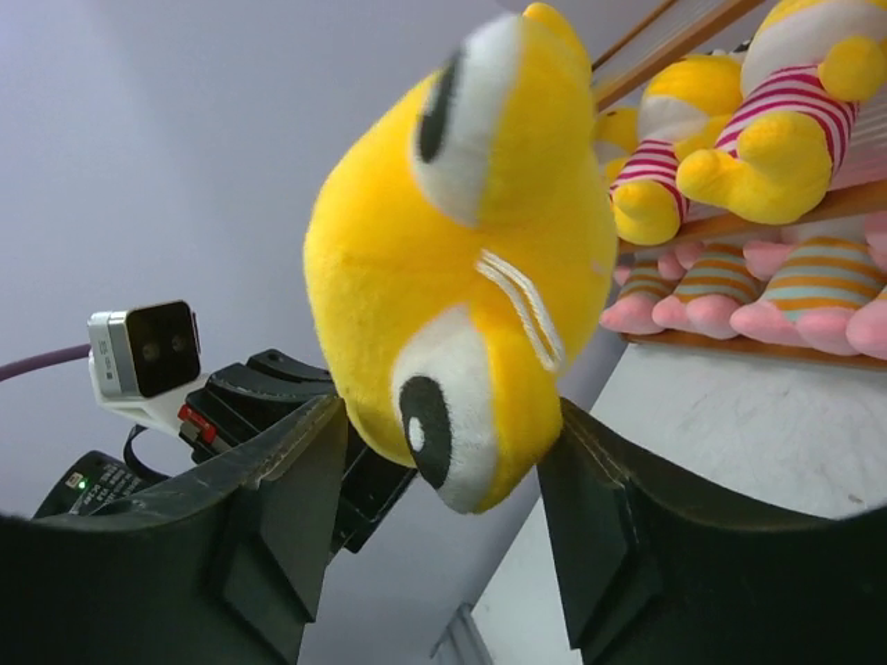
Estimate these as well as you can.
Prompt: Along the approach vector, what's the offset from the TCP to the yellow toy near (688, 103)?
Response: The yellow toy near (688, 103) is 35.7 cm ahead.

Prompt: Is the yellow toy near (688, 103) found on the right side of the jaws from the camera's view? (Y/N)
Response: Y.

